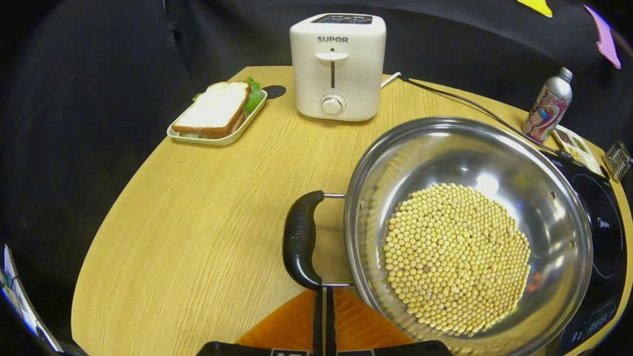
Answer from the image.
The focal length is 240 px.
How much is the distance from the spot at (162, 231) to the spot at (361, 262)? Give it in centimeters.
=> 21.6
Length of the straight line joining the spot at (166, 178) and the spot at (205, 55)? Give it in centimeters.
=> 45.6
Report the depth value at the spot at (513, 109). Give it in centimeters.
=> 36.6
